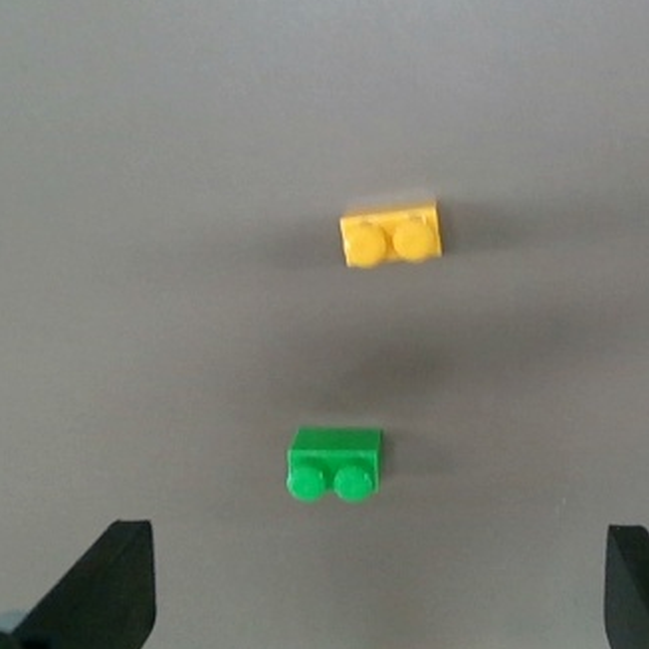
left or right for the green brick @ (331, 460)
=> Left
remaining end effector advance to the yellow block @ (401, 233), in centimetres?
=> 33.4 centimetres
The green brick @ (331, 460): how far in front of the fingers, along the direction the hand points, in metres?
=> 0.366 metres
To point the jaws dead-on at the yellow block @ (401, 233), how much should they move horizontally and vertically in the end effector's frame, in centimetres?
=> Left: 1.0 centimetres and up: 4.4 centimetres
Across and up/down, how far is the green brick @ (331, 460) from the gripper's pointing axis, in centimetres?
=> Left: 6.1 centimetres and down: 11.7 centimetres
